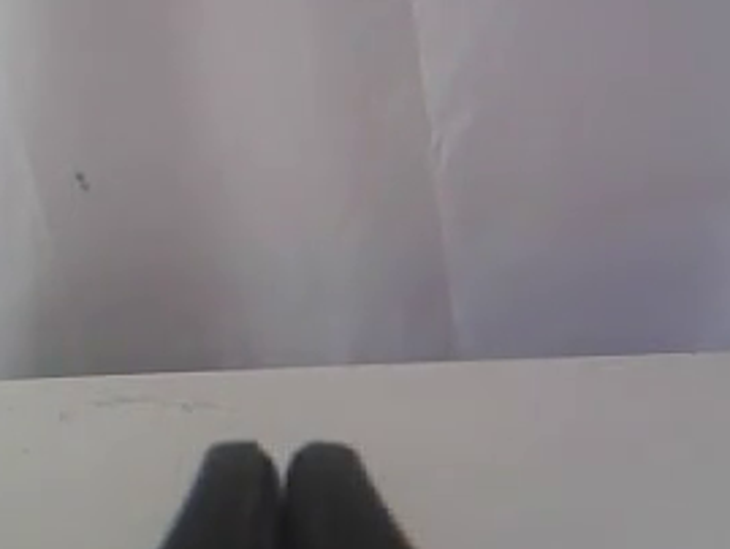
Who's closer to the camera, point column 370, row 150 or point column 12, row 528?
=> point column 12, row 528
Need to know if point column 354, row 199 is further from the camera than point column 85, row 487.
=> Yes.
For this image, is point column 291, row 88 less than 40 centimetres away from the camera?
=> No.
Distance, point column 12, row 528 to point column 663, row 93? I need it in centimetres. Number only.
=> 41.6
Could you check if point column 147, row 303 is closer to the camera than 100 centimetres?
=> Yes.
